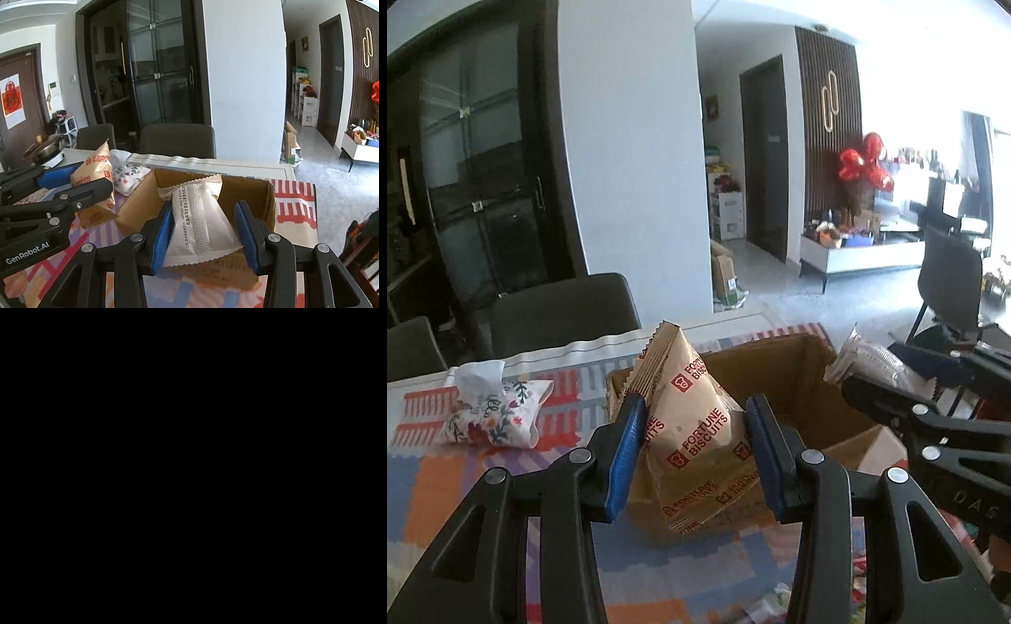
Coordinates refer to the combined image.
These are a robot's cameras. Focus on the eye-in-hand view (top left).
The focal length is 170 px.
> Work out which of the white snack packet located at (202, 217) and the cardboard box located at (247, 189) is closer to the camera. Use a full sentence.
Between the cardboard box located at (247, 189) and the white snack packet located at (202, 217), the nearer to the camera turns out to be the white snack packet.
> Estimate depth: point (281, 202). Round it. Use a full sentence.
In camera coordinates, point (281, 202) has a depth of 41 centimetres.
> How far is the cardboard box located at (247, 189) away from point (281, 202)? Round it. Use a full sentence.
The Euclidean distance from the cardboard box located at (247, 189) to point (281, 202) measures 20 centimetres.
> Depth to point (162, 180), please. Round it. Use a full sentence.
From the look of it, point (162, 180) is 36 centimetres from the camera.
> If I'm looking through this camera, how far away is point (256, 65)? Round it. Use a full sentence.
Looking through the camera, point (256, 65) is about 108 centimetres away.
> Pick the nearer of point (200, 210) and point (298, 80). Use a full sentence.
In the depth comparison of point (200, 210) and point (298, 80), the closer one is point (200, 210).
> Is point (301, 131) further away from the camera than point (230, 84)? Reply YES or NO.
YES.
